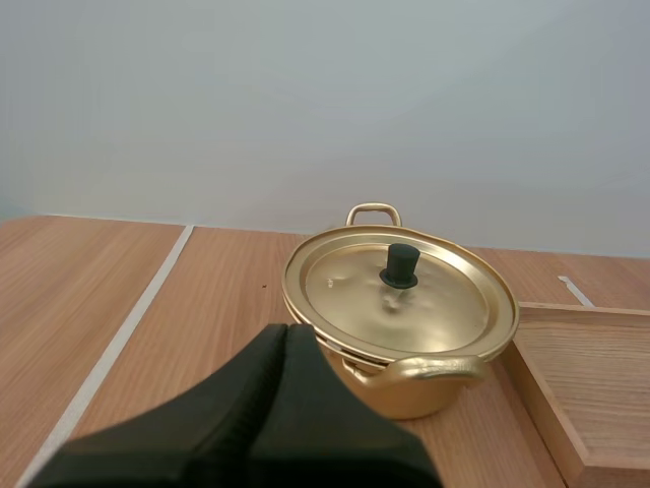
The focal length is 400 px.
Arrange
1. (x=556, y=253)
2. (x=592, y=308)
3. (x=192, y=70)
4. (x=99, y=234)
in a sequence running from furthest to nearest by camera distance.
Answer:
(x=556, y=253) → (x=99, y=234) → (x=192, y=70) → (x=592, y=308)

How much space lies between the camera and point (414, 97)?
41.5cm

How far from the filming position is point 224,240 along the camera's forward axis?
466 mm

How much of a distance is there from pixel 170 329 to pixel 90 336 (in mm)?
59

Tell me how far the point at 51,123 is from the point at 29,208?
0.119 m

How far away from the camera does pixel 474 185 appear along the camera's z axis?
0.466 meters

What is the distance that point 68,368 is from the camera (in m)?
0.281

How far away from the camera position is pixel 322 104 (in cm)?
41.8

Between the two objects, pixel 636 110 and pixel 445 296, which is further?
pixel 636 110

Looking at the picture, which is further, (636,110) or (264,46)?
(636,110)

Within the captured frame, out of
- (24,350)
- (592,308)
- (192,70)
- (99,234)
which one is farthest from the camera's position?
(99,234)

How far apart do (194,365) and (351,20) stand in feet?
1.117

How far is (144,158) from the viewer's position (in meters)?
0.445

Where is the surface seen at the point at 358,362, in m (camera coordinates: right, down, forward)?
(0.015, 0.068, 0.224)

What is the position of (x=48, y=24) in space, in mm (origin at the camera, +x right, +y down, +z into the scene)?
(-274, -211, 378)

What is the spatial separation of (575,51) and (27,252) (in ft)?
1.953

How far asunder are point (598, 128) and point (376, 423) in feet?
1.627

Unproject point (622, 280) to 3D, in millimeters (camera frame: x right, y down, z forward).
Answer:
(346, 44, 466)

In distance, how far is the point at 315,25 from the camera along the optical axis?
1.248 feet

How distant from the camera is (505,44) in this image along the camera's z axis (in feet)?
1.281

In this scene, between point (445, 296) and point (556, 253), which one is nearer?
point (445, 296)

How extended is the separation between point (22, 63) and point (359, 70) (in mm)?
339

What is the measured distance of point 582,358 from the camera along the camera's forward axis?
12.93 inches
